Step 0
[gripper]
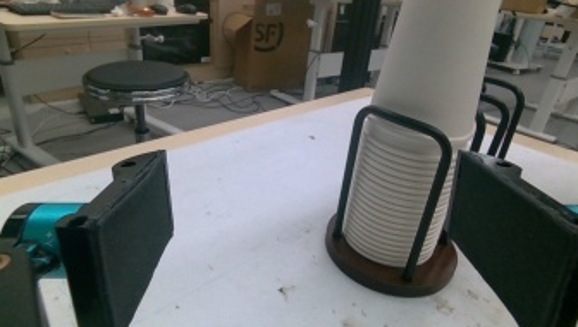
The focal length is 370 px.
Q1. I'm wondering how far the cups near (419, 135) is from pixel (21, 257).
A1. 0.225 metres

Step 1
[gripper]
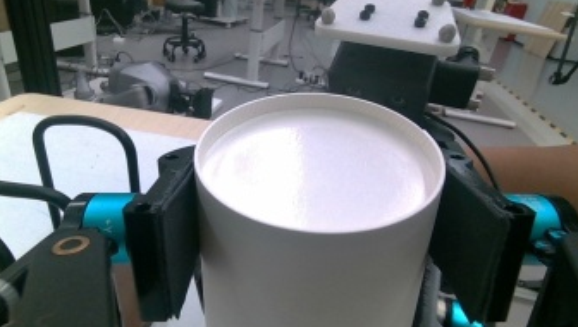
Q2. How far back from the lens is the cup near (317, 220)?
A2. 0.079 metres

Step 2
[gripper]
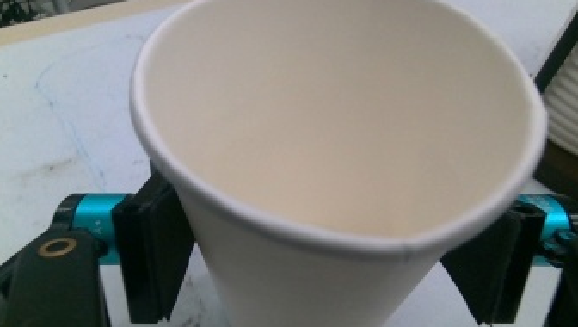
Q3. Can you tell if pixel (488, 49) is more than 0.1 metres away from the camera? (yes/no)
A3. no

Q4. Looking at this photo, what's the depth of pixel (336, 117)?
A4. 0.097 metres

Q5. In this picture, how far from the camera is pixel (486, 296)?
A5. 0.081 metres

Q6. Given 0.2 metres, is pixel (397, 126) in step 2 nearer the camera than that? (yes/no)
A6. yes

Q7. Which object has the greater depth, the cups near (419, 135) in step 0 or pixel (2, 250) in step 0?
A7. the cups near (419, 135) in step 0

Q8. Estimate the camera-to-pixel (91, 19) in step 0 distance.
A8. 1.232 metres

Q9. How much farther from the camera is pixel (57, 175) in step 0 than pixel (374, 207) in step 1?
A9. 0.306 metres

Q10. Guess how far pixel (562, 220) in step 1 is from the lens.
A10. 0.082 metres

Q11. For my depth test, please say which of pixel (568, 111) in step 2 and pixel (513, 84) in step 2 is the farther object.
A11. pixel (568, 111) in step 2

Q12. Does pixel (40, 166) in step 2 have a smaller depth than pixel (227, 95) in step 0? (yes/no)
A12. yes

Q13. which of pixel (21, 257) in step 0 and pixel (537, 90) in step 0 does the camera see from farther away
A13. pixel (537, 90) in step 0

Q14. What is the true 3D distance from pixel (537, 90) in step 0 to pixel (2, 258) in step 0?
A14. 4.198 metres

